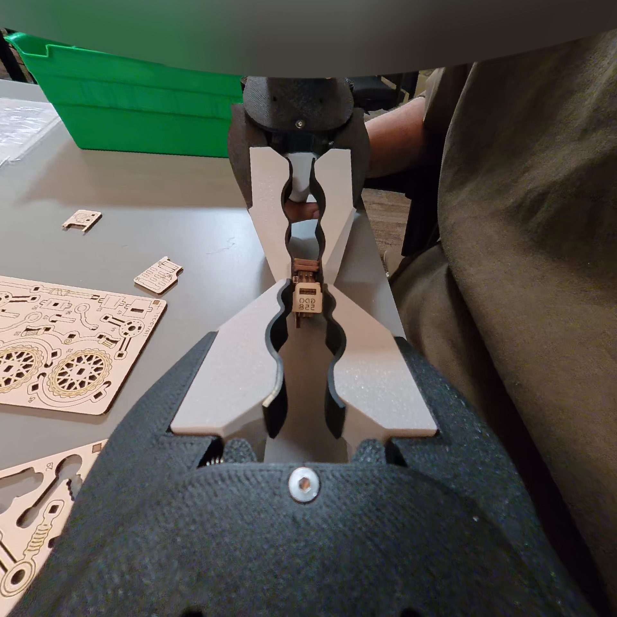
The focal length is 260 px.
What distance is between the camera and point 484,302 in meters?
0.168

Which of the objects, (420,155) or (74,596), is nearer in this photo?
(74,596)

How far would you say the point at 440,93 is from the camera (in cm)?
27.2

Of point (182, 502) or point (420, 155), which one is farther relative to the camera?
point (420, 155)

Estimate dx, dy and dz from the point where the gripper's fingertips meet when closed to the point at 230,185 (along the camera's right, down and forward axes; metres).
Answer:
(-0.102, -0.146, 0.186)

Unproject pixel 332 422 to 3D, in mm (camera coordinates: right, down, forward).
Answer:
(7, 34, 78)

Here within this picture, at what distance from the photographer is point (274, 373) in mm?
79

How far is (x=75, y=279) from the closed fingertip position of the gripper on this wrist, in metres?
0.201

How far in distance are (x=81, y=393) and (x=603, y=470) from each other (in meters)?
0.263

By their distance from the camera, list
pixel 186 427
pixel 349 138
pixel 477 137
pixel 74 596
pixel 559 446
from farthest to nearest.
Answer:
pixel 477 137 > pixel 349 138 > pixel 559 446 > pixel 186 427 > pixel 74 596

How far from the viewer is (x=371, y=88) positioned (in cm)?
163.9

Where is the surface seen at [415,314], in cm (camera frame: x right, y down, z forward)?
(10.1, 0.6, 24.4)

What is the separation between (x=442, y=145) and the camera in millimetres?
313

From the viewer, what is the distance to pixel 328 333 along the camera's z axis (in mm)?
110

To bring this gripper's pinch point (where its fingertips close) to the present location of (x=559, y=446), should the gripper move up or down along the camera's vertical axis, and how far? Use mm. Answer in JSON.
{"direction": "down", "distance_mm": 77}

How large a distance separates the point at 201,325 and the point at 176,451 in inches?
6.10

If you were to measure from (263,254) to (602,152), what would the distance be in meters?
0.237

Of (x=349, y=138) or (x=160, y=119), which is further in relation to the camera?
(x=160, y=119)

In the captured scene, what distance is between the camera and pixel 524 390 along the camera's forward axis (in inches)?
5.29

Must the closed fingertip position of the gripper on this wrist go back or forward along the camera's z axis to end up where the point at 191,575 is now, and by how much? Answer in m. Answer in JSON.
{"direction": "back", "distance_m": 0.113}

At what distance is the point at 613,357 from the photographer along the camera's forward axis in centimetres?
11.3

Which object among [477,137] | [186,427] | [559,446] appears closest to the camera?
[186,427]

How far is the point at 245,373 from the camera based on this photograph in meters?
0.079

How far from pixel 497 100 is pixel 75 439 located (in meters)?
0.350

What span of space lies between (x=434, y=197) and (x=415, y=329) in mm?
246

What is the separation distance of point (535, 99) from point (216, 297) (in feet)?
0.860

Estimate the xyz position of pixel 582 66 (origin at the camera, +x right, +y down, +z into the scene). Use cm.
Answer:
(14.9, -13.2, 14.1)
